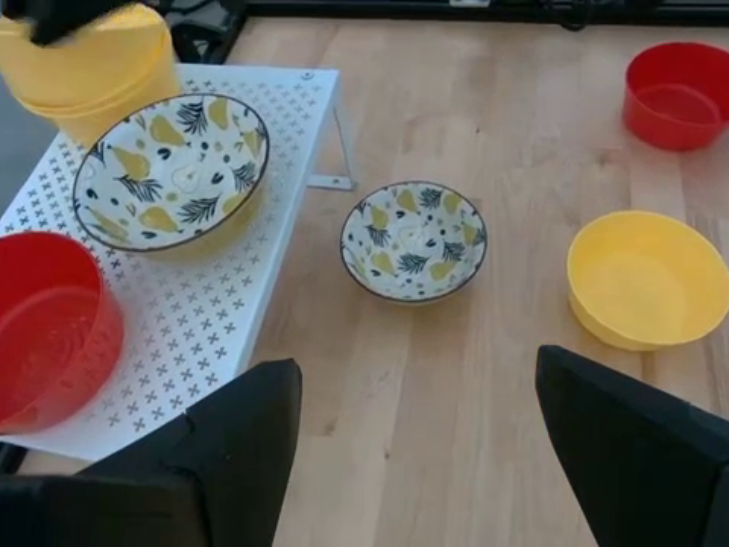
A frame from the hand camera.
gap fingertips the yellow bowl at <79, 61> (centimeters) ... 32
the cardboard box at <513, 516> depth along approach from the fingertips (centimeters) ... not in view
